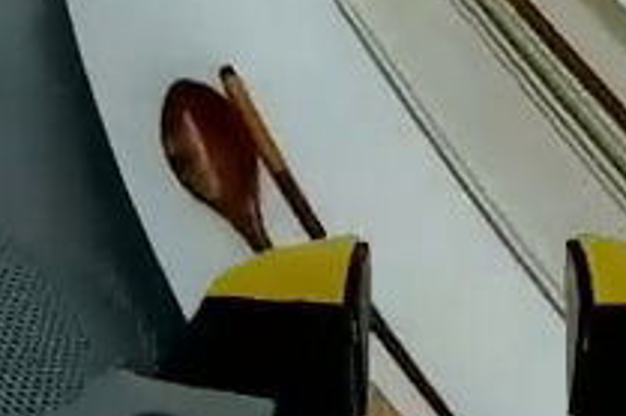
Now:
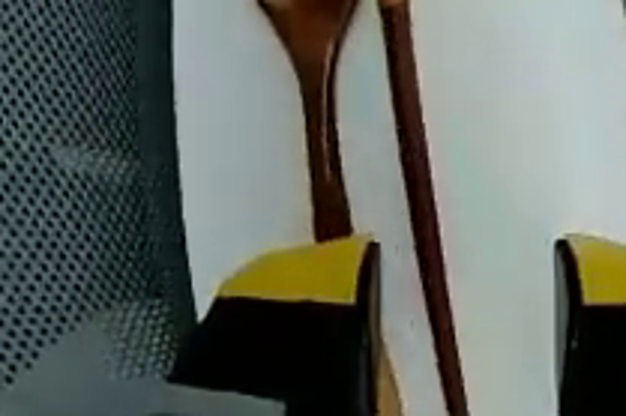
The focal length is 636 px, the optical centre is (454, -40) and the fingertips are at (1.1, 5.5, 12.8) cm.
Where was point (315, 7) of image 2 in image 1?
[235, 190]
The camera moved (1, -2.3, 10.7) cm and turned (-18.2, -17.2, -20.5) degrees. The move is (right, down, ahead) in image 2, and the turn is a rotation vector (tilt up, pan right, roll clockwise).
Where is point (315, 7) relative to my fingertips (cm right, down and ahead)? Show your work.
Same point in image 1: (235, 190)
Lens distortion: too large to triangulate
Estimated depth ≈ 16.9 cm
Right of the camera = (x − centre x) × depth ÷ focal length = (315 − 454) × 16.9 ÷ 636 = -3.7 cm
Down from the camera = (y − centre y) × depth ÷ focal length = (7 − (-40)) × 16.9 ÷ 636 = 1.2 cm
Offset = (right, down, depth) − fingertips = (-3.7, 1.2, 16.9) − (1.1, 5.5, 12.8) = (-4.8, -4.3, 4.1) cm
Between the fingers? no
